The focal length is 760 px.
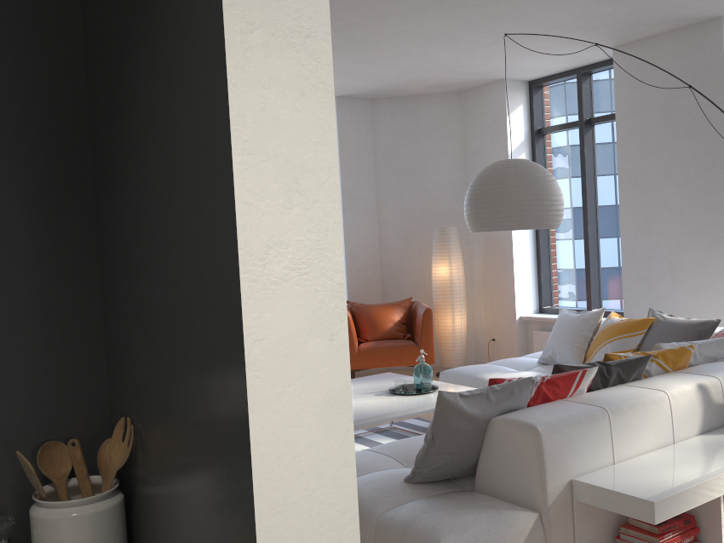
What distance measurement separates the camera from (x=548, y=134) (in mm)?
7717

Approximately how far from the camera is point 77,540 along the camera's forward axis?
4.05ft

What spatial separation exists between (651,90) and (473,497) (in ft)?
14.8

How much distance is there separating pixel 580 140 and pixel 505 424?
494cm

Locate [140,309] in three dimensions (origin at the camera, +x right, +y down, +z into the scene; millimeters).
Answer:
(-358, 61, 1230)

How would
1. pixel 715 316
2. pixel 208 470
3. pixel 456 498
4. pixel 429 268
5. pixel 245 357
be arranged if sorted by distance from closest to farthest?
pixel 245 357, pixel 208 470, pixel 456 498, pixel 715 316, pixel 429 268

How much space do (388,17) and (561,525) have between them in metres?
3.71

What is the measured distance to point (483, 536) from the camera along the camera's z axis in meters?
2.63

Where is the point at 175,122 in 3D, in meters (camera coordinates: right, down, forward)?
(-0.26, -0.21, 1.05)

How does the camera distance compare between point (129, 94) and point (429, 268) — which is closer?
point (129, 94)

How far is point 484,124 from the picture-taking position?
25.7 ft

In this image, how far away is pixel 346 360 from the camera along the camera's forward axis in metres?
1.00

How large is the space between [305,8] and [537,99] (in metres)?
7.17

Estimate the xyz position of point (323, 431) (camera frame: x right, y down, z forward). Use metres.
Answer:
(-0.05, 0.21, 0.98)

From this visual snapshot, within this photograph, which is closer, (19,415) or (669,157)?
(19,415)

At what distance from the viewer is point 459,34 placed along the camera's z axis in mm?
5806

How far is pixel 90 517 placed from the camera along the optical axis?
1.24 metres

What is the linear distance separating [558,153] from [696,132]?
6.13 feet

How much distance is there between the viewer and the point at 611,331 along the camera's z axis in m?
5.26

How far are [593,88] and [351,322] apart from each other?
3.23 meters

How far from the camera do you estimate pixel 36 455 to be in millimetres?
1347

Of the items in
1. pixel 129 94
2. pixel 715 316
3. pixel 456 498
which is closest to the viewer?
pixel 129 94

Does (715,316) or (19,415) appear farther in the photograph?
(715,316)
